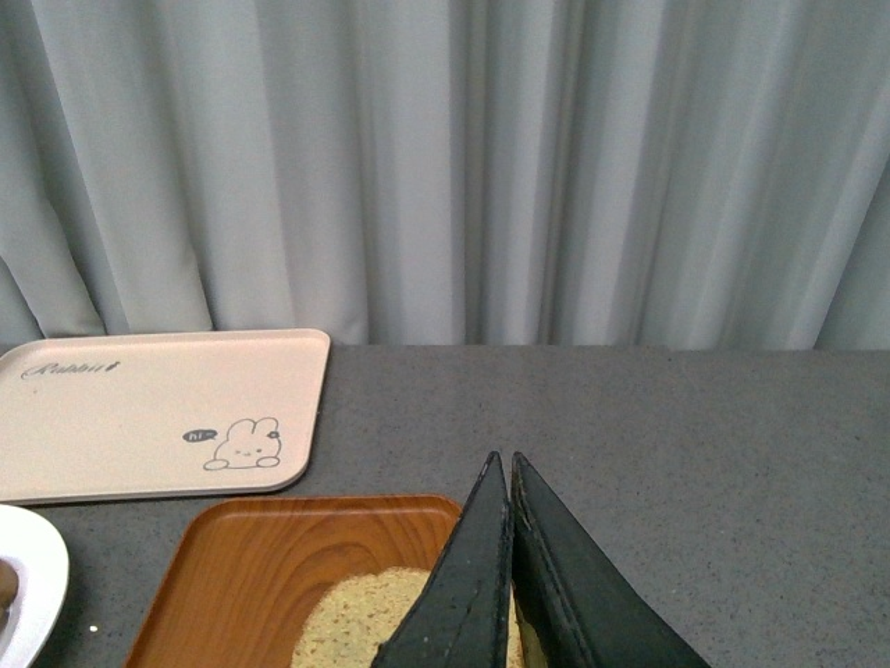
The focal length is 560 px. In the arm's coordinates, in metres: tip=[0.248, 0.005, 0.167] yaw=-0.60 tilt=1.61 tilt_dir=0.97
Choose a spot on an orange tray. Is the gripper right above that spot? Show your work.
Orange tray: at (255, 564)
Spot straight below the gripper: below the image
Gap right in the image ≈ -0.156 m
Gap up in the image ≈ 0.206 m
Image right, in the arm's axes = (cos(yaw), sin(yaw)) = (cos(-0.60), sin(-0.60)) = (0.825, -0.565)
Image up, in the arm's axes = (-sin(yaw), cos(yaw)) = (0.565, 0.825)
Move = gap right · image right + gap up · image up = -0.156 · (0.825, -0.565) + 0.206 · (0.565, 0.825) = (-0.012, 0.258) m
New position = tip + move = (0.248, 0.005) + (-0.012, 0.258) = (0.236, 0.263) m
Length of the move = √((-0.012)² + 0.258²) = 0.258 m
Lined up (within 0.02 m)? 0.258 ≥ 0.02, so no
